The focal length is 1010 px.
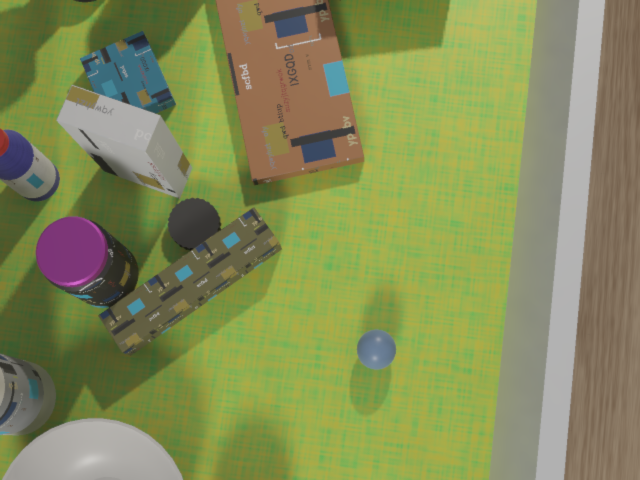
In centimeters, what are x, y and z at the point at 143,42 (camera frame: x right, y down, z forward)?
(-19.0, -21.2, 108.5)

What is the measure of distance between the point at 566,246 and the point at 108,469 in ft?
1.717

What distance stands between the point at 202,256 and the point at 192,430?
17.7 cm

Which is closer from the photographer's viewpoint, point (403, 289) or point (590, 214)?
point (403, 289)

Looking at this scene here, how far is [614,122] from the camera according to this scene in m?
2.000

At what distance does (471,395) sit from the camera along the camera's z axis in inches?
40.18

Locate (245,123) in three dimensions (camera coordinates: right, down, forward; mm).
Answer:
(-79, -123, 1069)

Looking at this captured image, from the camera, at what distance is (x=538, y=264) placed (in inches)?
33.42

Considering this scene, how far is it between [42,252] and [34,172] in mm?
119

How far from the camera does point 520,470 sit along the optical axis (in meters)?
0.807

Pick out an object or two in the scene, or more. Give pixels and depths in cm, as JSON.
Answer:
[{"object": "box", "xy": [125, 140], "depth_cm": 91.0}]

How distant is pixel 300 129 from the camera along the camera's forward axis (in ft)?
3.495

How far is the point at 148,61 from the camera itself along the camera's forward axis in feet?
3.546

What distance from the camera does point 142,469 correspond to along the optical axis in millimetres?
1009

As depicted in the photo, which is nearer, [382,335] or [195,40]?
[382,335]

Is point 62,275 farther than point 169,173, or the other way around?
point 169,173

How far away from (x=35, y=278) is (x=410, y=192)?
1.333 feet

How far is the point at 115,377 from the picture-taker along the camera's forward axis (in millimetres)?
1041
